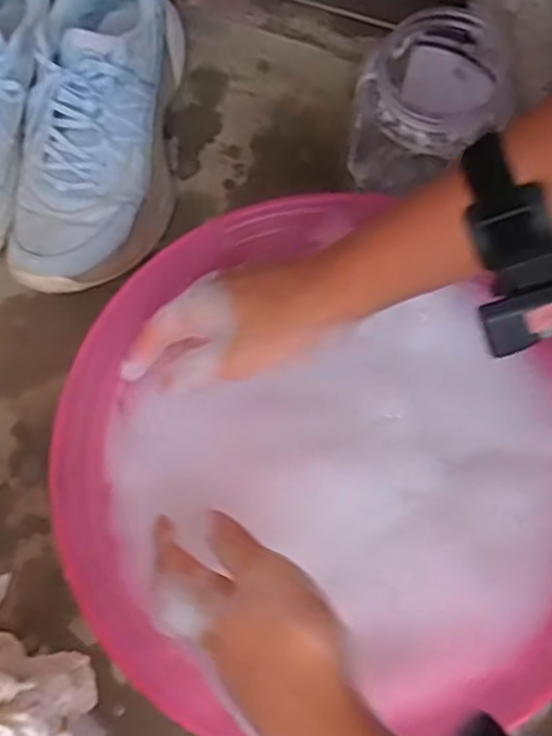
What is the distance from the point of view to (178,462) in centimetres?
45.3

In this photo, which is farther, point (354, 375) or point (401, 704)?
point (354, 375)

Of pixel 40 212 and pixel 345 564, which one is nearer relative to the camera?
pixel 345 564

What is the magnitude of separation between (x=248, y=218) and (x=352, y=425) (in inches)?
6.05

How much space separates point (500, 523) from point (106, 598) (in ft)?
0.82

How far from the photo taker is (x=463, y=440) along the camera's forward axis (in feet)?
1.54

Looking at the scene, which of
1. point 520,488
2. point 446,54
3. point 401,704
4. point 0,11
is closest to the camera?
point 401,704

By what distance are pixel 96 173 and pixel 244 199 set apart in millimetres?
130

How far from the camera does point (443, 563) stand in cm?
43.8

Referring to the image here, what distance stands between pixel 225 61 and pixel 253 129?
7.3 centimetres

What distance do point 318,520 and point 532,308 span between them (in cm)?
18.3

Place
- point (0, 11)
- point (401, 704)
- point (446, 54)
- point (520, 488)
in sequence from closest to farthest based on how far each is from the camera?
point (401, 704)
point (520, 488)
point (446, 54)
point (0, 11)

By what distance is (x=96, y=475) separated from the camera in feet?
1.45

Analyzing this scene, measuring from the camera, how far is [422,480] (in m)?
0.46

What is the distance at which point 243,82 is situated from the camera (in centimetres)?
62.8

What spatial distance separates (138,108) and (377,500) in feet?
1.13

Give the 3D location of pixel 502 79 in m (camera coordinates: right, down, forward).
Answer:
(0.151, -0.193, 0.500)

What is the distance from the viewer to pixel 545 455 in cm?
45.7

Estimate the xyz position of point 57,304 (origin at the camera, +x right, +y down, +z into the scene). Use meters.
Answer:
(-0.178, -0.051, 0.561)

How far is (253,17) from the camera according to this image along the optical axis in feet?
2.06

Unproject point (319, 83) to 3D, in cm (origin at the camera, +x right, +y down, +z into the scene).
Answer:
(3.6, -24.3, 62.5)

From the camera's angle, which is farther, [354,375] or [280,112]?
[280,112]

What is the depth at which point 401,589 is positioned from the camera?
0.43 m
